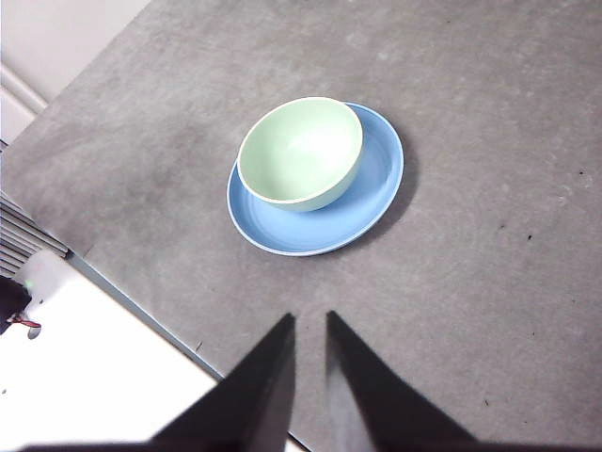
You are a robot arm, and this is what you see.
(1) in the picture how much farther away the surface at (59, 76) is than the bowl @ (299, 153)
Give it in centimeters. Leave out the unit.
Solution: 84.3
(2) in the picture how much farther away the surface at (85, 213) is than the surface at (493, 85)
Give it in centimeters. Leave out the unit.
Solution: 10.6
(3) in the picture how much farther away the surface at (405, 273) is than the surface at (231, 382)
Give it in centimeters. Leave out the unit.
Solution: 31.0
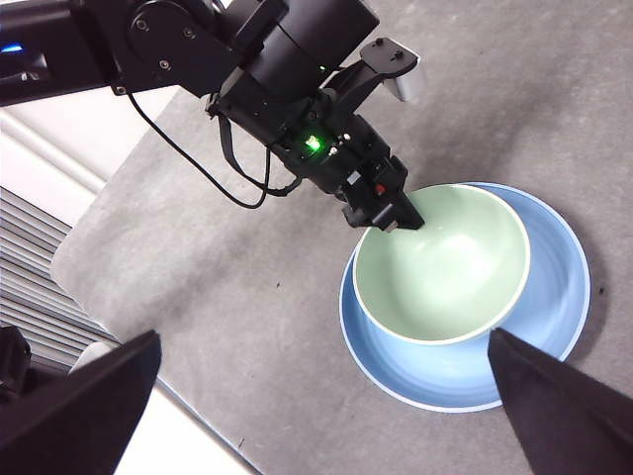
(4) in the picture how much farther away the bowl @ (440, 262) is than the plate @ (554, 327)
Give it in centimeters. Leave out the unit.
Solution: 7.2
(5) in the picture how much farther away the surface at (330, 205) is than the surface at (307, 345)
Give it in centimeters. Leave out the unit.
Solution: 7.5
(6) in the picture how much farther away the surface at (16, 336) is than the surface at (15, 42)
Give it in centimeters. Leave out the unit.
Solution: 24.6
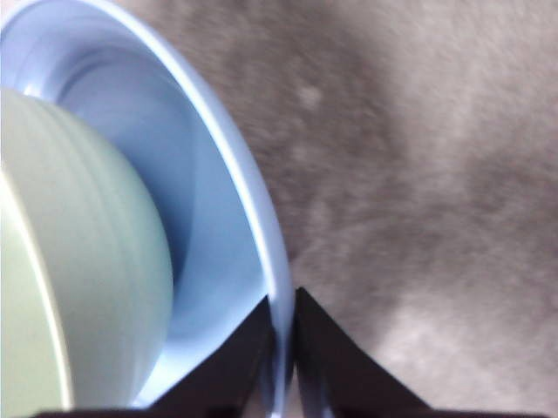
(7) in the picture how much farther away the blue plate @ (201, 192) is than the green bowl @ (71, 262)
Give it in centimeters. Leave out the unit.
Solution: 4.0
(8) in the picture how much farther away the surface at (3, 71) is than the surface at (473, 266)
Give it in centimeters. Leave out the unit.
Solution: 3.9
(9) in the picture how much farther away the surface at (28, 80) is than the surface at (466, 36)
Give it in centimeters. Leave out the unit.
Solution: 4.3
